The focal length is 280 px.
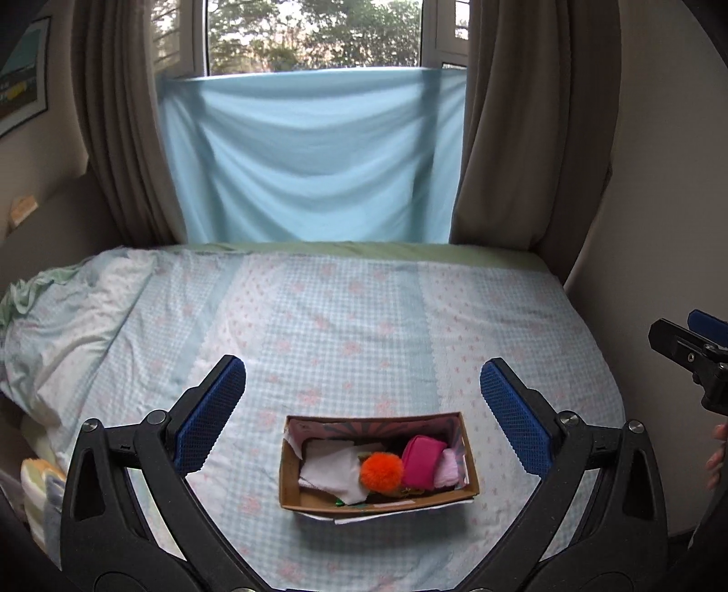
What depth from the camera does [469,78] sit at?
0.689 metres

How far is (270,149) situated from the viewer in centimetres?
98.8

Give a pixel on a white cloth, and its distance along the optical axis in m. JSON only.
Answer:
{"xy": [330, 469], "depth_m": 0.421}

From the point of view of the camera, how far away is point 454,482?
0.394 meters

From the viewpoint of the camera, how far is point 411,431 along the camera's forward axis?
473 millimetres

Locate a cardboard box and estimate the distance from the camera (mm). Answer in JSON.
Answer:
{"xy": [308, 498], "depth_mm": 392}

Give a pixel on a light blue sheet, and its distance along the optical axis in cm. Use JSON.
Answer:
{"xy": [308, 160], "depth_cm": 102.5}

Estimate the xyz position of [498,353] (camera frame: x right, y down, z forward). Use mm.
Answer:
(347, 192, 649)

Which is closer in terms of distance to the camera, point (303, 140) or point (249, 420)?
point (249, 420)

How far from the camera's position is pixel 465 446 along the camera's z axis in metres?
0.401

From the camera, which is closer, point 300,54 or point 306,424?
point 306,424

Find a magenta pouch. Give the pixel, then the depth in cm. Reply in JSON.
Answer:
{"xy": [422, 460], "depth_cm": 40.7}

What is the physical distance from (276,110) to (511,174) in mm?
878

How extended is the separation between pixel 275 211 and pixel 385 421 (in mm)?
1008

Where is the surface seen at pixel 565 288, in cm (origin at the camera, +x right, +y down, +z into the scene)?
(88.6, 4.2, 100.6)

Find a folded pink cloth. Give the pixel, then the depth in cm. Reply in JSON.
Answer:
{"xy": [446, 472], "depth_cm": 40.5}

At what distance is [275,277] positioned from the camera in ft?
2.836

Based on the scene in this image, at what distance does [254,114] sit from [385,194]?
2.060 ft

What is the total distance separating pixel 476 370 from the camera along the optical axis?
0.619m

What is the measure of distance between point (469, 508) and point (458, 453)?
129mm

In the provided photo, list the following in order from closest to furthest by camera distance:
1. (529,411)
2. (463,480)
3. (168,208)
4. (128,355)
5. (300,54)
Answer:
(529,411) < (463,480) < (128,355) < (300,54) < (168,208)

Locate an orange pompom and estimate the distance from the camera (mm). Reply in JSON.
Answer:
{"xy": [381, 472], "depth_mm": 377}

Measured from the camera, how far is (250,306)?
771mm
